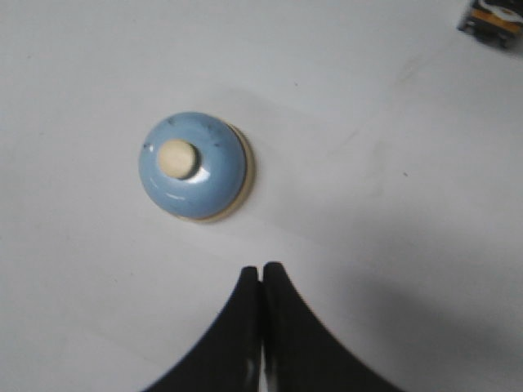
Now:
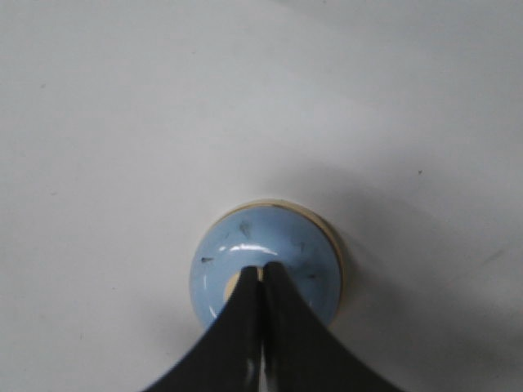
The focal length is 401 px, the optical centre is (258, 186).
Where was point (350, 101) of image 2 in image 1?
[244, 43]
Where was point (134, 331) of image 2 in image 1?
[108, 224]
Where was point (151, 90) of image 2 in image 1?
[107, 52]
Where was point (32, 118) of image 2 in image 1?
[24, 82]
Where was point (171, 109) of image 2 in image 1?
[122, 64]
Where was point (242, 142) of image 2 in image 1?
[173, 80]
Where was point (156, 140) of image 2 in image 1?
[113, 86]
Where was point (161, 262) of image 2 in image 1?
[123, 172]
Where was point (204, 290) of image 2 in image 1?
[147, 164]
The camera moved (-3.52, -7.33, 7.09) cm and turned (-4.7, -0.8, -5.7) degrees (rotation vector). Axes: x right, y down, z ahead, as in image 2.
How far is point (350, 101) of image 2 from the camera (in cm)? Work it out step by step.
Match in image 1: (244, 43)
Lens distortion: small
Without the rotation = (244, 43) rotated by (4.7, 0.8, 5.7) degrees = (266, 4)
Disparity in y = 4 - 101 = -97 px
Pixels from centre = 4 - 186 = -182 px
Depth = (focal length × move down - pixels from centre × move ahead) / disparity = (401 × (-7.33) - (-182) × 7.09) / (-97) = (-2939.33 - (-1290.38)) / (-97) = -1648.95 / (-97) = 17.0 cm
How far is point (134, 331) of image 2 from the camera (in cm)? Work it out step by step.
Match in image 1: (108, 224)
Lens distortion: small
Without the rotation = (108, 224) rotated by (4.7, 0.8, 5.7) degrees = (113, 176)
Disparity in y = 176 - 331 = -155 px
Pixels from centre = 176 - 186 = -10 px
Depth = (focal length × move down - pixels from centre × move ahead) / disparity = (401 × (-7.33) - (-10) × 7.09) / (-155) = (-2939.33 - (-70.9)) / (-155) = -2868.43 / (-155) = 18.5 cm
